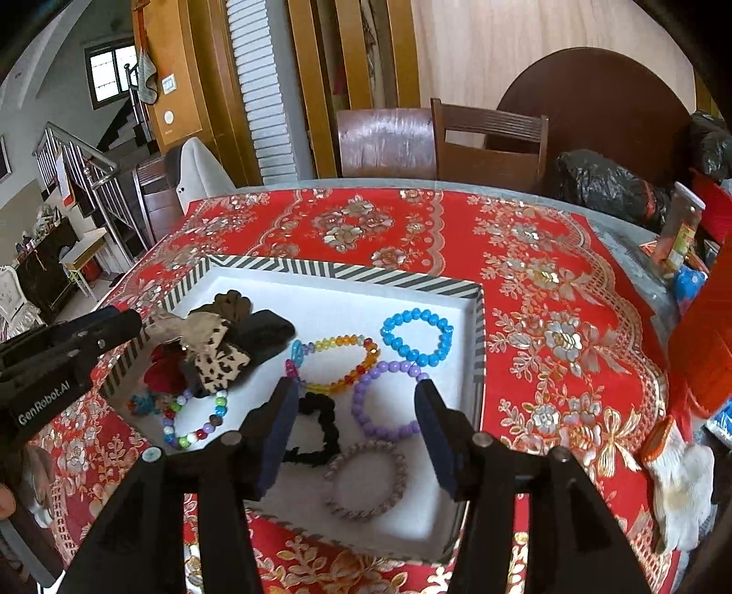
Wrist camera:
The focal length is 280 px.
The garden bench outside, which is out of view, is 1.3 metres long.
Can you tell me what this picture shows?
A gripper reaches toward a white tray of beaded bracelets and hair scrunchies on a table with a red floral tablecloth.
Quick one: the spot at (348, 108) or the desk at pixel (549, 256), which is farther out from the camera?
the spot at (348, 108)
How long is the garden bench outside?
1.3 metres
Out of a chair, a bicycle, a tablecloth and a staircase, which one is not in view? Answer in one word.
Bicycle
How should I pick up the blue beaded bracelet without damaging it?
Grip it gently, without stretching it.
